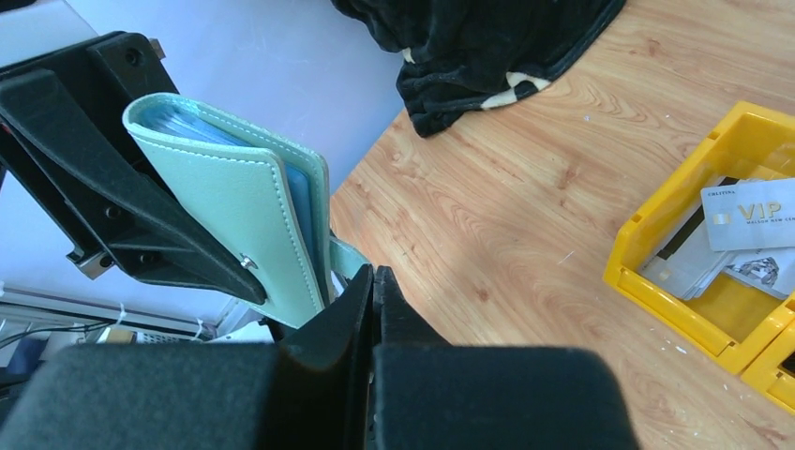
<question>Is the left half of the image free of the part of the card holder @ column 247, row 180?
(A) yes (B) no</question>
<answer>B</answer>
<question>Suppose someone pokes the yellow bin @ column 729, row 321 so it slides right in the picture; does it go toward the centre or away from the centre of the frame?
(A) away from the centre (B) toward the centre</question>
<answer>A</answer>
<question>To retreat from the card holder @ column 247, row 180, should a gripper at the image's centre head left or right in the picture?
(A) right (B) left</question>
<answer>A</answer>
